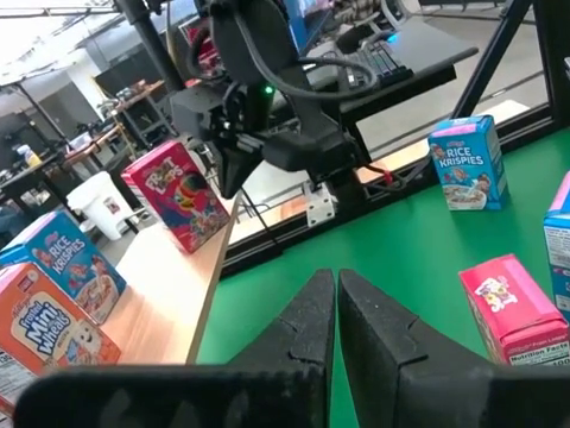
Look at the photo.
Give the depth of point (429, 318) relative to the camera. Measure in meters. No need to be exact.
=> 0.42 metres.
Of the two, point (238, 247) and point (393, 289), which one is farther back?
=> Point (238, 247).
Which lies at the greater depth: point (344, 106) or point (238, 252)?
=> Point (344, 106).
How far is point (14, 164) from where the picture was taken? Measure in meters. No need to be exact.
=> 3.63 metres.
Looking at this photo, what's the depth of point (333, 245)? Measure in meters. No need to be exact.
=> 0.62 metres.
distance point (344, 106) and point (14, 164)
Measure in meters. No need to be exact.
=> 3.74 metres.
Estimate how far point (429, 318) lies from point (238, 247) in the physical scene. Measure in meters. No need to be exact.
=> 0.39 metres.
